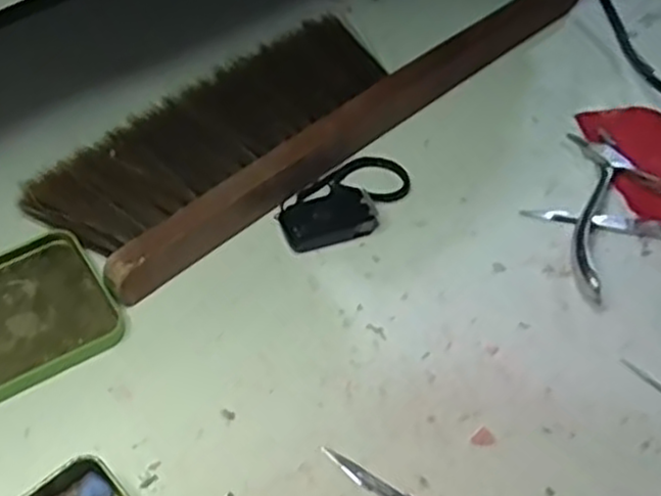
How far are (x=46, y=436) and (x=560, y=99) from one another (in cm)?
35.1

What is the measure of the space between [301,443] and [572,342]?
0.453 ft

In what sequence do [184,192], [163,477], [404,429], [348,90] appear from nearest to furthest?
[163,477], [404,429], [184,192], [348,90]

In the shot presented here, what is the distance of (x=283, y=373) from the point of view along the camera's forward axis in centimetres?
34.6

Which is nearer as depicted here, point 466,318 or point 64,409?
point 64,409

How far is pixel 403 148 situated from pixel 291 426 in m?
0.176

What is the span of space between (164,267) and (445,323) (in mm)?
136

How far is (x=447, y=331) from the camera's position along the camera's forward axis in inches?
14.66

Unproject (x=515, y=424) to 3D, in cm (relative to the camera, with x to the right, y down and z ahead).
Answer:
(7.8, 7.7, 34.7)

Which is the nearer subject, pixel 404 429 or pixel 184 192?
pixel 404 429

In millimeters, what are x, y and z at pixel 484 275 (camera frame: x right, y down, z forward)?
(74, 14, 397)

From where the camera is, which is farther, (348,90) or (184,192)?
(348,90)

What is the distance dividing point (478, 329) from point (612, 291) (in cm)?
7.1

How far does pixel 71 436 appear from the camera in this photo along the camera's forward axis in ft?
1.014

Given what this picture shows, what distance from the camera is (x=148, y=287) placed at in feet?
1.159

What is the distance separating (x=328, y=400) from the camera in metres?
0.342

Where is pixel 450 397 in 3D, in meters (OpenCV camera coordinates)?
(0.051, 0.066, 0.350)

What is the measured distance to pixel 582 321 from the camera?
1.268 feet

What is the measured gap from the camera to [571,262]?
0.396 metres

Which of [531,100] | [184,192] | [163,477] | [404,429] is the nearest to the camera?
[163,477]

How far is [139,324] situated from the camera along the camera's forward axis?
1.144ft

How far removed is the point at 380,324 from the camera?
36.7cm
